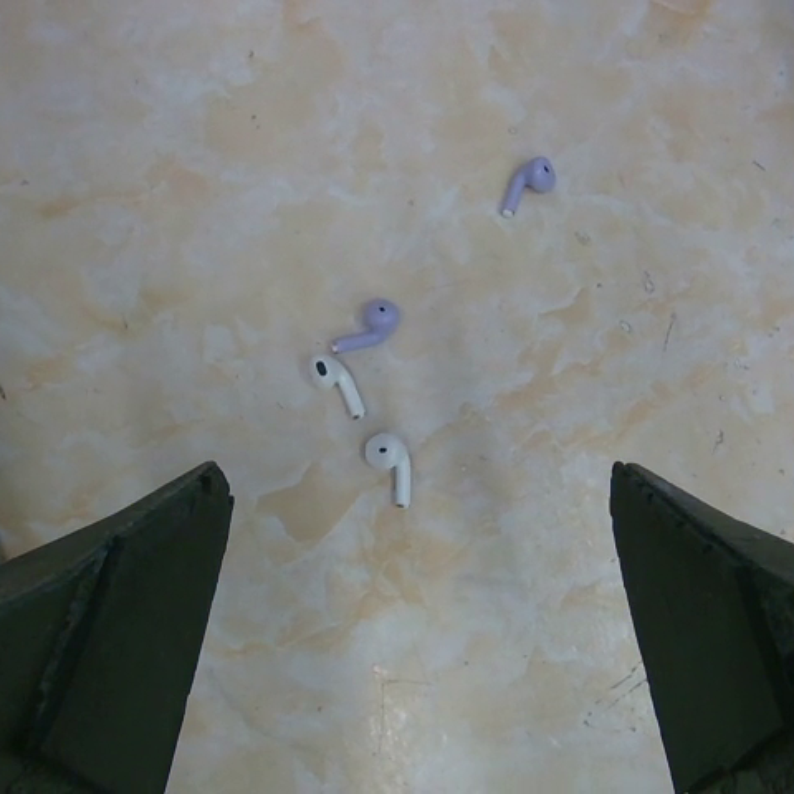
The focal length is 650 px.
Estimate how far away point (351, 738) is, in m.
0.26
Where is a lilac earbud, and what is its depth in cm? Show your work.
Pixel: (535, 174)
Opposite edges: (505, 198), (552, 167)
Size in the image = sqrt((552 - 505)^2 + (198 - 167)^2) = 56 px
Physical size ≈ 2.6 cm
Depth = focal length * physical size / size in the image = 650 * 2.6 / 56 = 30.2 cm
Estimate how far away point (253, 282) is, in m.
0.28
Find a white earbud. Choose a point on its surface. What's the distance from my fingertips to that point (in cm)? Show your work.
Where the fingertips would meet: pixel (421, 481), depth ≈ 14.9 cm
White earbud: pixel (384, 450), depth ≈ 27.7 cm
Forward = object depth - fingertip depth = 27.7 - 14.9 = 12.8 cm
Right of the fingertips ≈ -1.5 cm
Down from the fingertips ≈ 0.3 cm
Straight-line distance = sqrt(forward^2 + right^2 + down^2) = sqrt(12.8^2 + (-1.5)^2 + 0.3^2) = 12.9 cm
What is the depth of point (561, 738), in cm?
27.1
